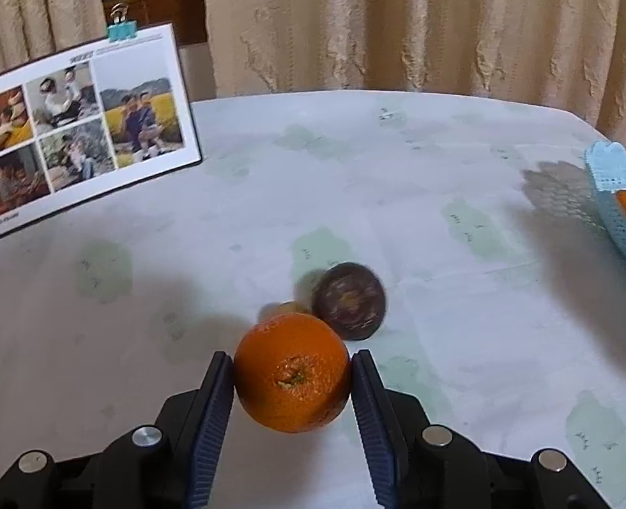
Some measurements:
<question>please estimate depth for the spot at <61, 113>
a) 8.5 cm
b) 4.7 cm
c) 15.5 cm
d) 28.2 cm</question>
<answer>d</answer>
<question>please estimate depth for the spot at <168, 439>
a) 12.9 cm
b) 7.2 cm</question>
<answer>b</answer>
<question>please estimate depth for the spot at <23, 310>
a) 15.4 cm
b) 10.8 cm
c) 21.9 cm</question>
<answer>c</answer>
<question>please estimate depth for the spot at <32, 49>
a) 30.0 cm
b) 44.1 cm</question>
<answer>b</answer>
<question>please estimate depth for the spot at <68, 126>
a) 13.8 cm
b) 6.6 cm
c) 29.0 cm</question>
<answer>c</answer>
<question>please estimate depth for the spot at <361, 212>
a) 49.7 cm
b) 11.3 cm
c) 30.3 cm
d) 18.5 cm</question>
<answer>c</answer>
